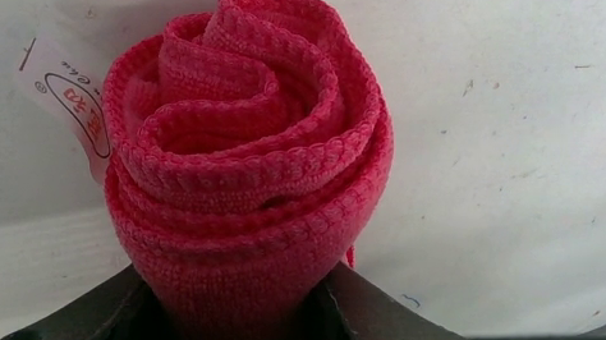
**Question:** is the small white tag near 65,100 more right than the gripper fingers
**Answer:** No

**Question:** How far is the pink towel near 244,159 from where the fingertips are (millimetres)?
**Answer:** 66 mm

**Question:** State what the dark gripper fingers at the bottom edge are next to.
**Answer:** The dark gripper fingers are next to the lower part of a rolled pinkish-red cloth.

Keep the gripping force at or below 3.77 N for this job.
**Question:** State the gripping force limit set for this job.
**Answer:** 3.77 N

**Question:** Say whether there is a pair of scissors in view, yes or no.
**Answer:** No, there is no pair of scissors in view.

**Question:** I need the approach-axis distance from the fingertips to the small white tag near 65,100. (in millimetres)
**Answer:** 16 mm

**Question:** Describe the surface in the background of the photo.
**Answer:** It is a white surface with small dark specks and marks on it.

